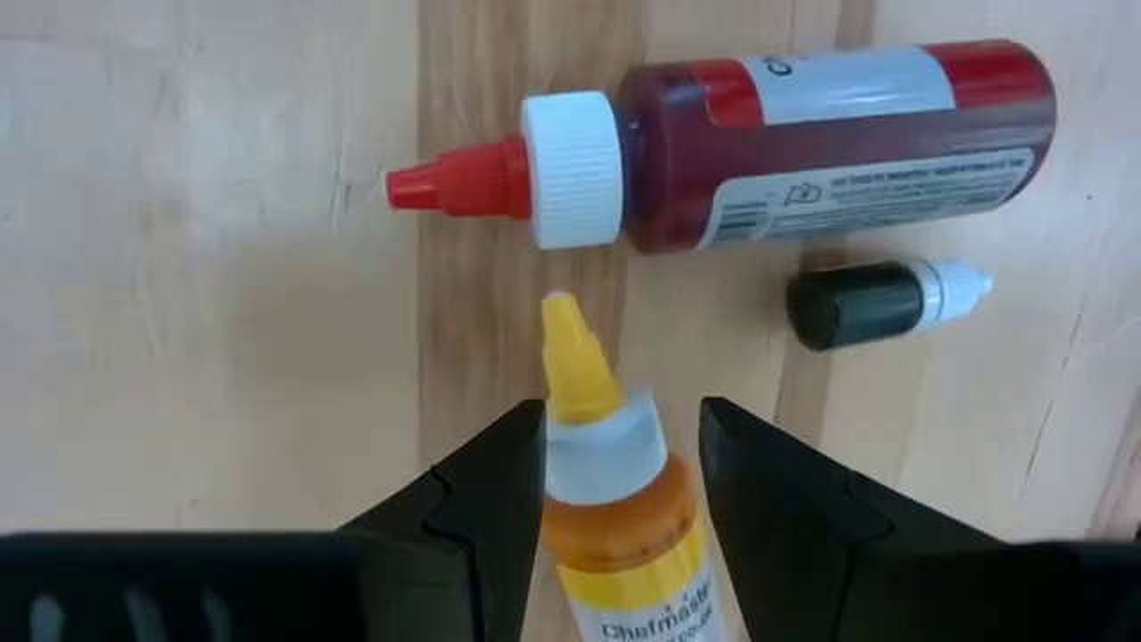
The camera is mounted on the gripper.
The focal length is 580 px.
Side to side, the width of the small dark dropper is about 17 millimeters.
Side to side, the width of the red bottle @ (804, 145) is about 31 millimeters.
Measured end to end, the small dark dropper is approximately 50 millimeters.
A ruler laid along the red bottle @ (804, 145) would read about 121 millimeters.
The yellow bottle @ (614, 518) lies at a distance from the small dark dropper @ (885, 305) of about 75 millimeters.
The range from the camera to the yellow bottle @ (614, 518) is 108 millimeters.
